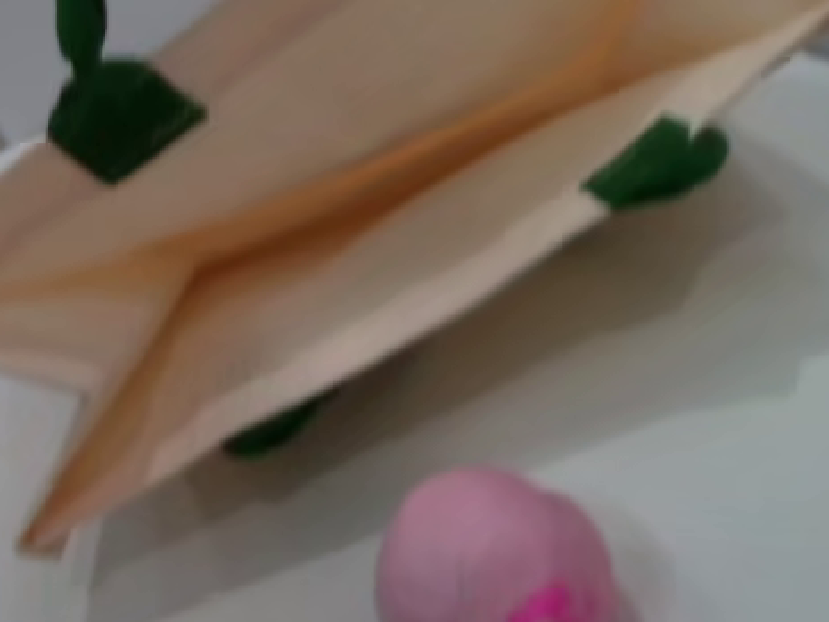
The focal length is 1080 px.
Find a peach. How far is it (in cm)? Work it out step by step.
Location: (494, 578)
Edges: (377, 586), (615, 586)
Size in pixels = 615 - 377 = 238 px
Actual size: about 6.4 cm
Distance = focal length * actual size / size in pixels = 1080 * 6.4 / 238 = 29.0 cm
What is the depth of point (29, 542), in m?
0.384
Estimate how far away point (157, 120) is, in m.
0.455
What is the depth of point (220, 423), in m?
0.400
